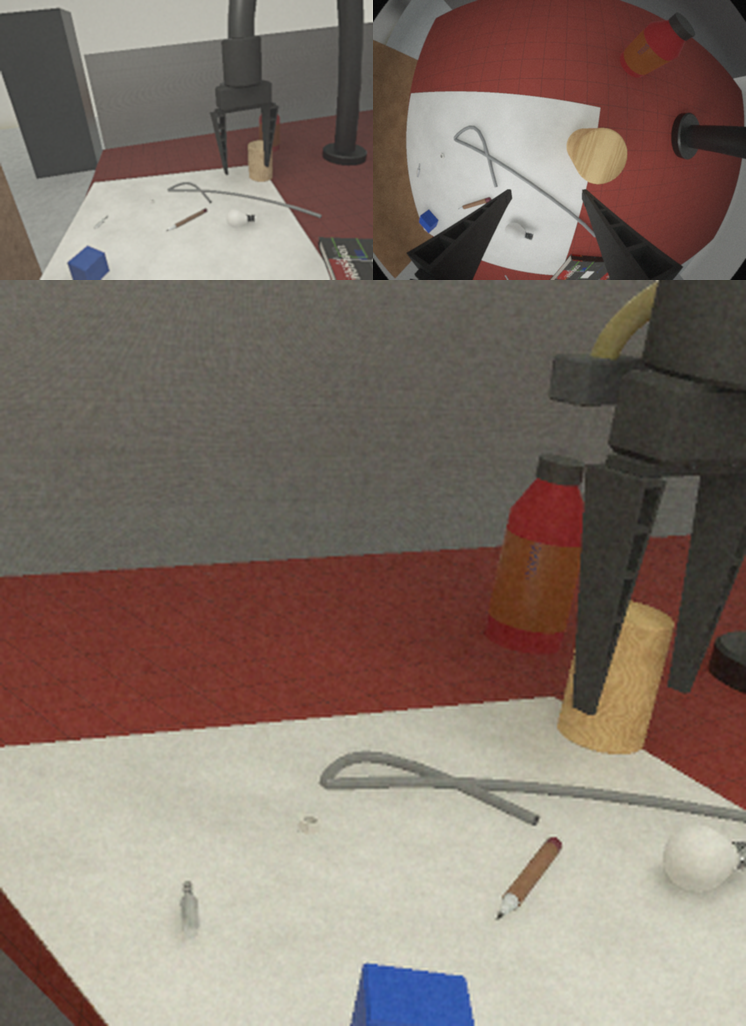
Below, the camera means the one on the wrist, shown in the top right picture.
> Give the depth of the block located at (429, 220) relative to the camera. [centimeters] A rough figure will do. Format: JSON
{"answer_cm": 17}
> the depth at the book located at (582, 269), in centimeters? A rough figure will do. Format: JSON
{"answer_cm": 19}
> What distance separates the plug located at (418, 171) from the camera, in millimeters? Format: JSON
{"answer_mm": 172}
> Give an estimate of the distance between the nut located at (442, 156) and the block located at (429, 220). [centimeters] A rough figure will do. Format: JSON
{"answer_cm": 17}
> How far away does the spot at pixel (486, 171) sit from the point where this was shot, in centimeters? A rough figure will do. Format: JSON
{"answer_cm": 18}
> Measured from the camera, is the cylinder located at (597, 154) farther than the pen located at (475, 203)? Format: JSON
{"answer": false}
